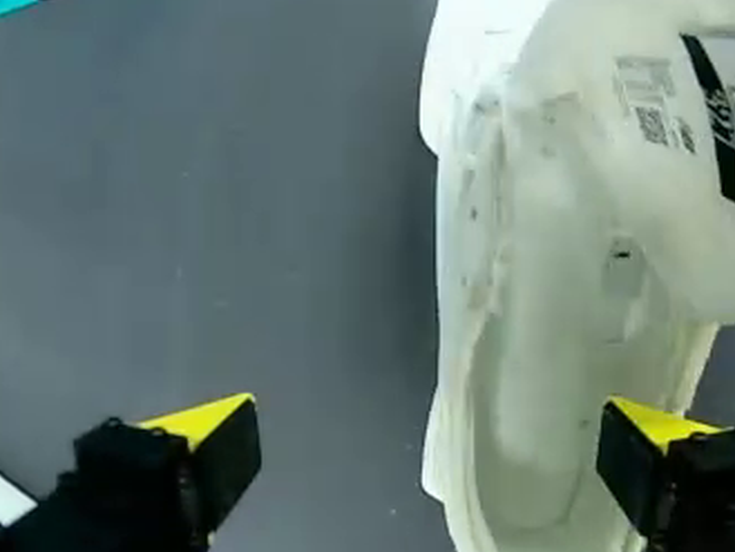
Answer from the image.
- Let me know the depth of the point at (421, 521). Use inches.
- 8.7 in
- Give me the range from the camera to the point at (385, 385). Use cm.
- 22.2 cm
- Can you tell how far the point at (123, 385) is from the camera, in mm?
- 257 mm
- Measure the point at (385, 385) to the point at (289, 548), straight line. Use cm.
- 12.0 cm
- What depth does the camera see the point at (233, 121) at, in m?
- 0.237 m
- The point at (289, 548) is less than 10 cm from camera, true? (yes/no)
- No
